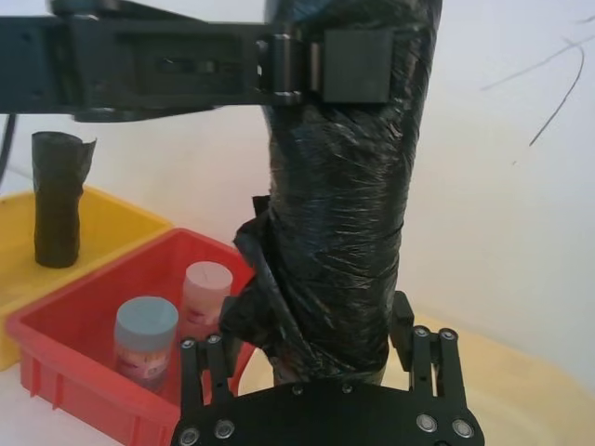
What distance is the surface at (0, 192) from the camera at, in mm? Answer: About 570 millimetres from the camera.
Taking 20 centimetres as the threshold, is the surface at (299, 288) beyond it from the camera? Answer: no
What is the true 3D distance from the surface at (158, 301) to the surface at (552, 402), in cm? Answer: About 46.8 centimetres apart.
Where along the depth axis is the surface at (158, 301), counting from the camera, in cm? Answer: Looks like 32.7 centimetres.
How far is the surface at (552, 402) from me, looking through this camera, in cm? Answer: 43.7 centimetres.
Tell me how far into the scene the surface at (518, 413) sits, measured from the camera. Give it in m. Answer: Close to 0.451 metres.
